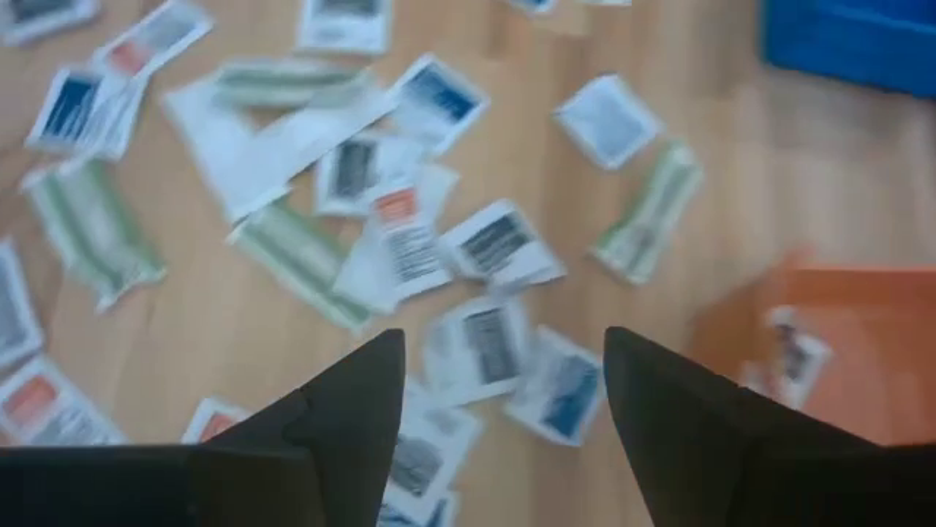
Checking the dark blue label @ [69, 114] against the orange-printed packet @ [220, 415], the one nearer my gripper is the orange-printed packet.
The off-center distance of the long white strip packet @ [635, 240] from the gripper centerline is nine centimetres right.
The long white strip packet @ [635, 240] lies ahead of the gripper tips, along the gripper axis, by sixteen centimetres.
